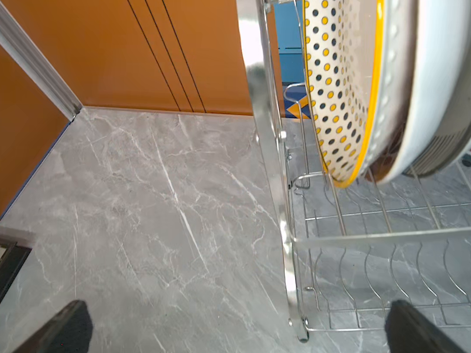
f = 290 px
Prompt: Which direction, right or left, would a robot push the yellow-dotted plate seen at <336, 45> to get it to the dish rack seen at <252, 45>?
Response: Left

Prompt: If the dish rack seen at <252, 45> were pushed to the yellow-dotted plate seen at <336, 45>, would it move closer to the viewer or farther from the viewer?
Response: Farther

